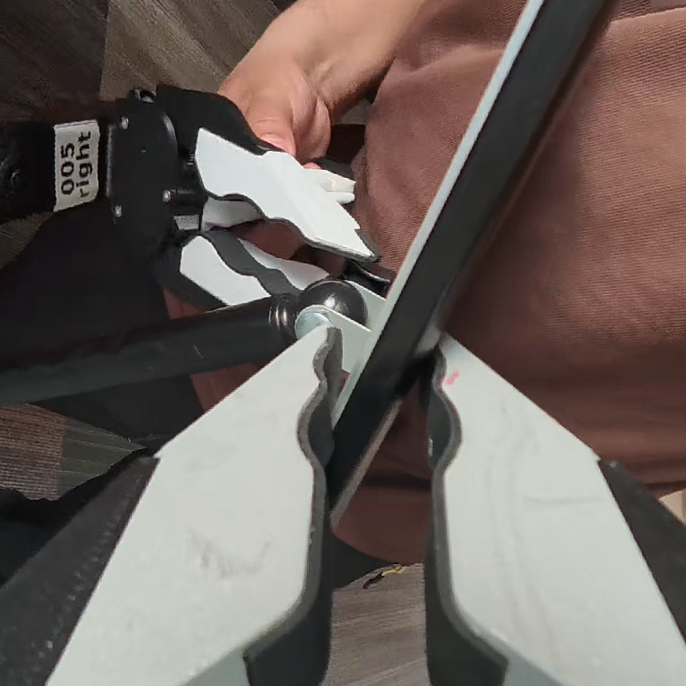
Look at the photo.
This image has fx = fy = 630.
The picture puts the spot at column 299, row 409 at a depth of 105 mm.
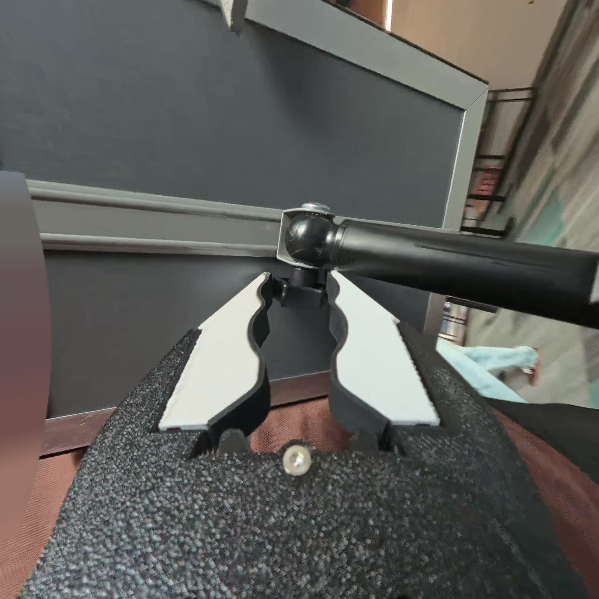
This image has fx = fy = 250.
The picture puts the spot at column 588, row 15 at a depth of 3035 mm.
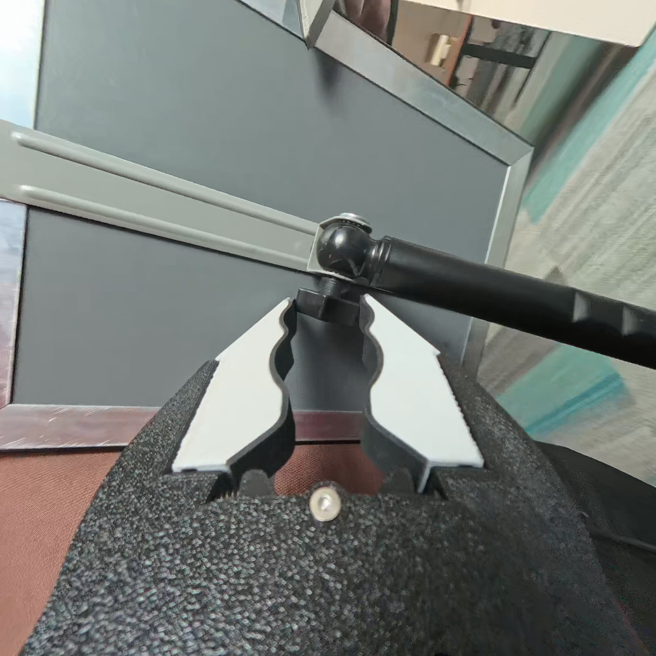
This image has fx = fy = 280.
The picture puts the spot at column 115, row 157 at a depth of 118 mm.
